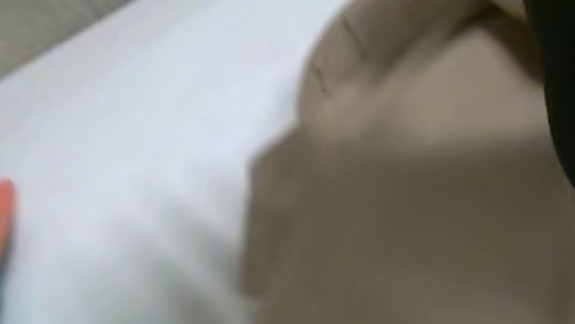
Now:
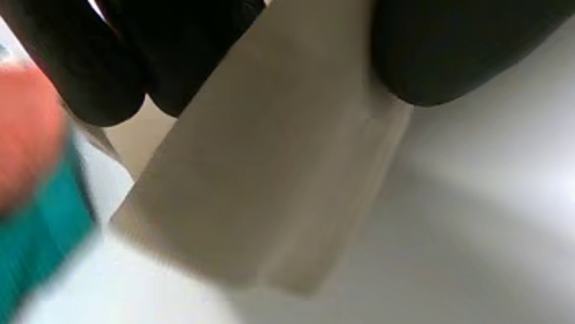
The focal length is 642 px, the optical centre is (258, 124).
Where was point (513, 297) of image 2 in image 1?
out of view
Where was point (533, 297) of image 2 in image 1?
out of view
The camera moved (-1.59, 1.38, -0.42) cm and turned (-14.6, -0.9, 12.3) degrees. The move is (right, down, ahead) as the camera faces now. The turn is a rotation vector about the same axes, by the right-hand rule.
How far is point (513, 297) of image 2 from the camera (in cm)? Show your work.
Match in image 1: out of view, so can't triangulate
Estimated depth ≈ 18.0 cm
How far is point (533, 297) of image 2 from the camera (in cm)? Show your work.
Match in image 1: out of view, so can't triangulate
Estimated depth ≈ 17.8 cm
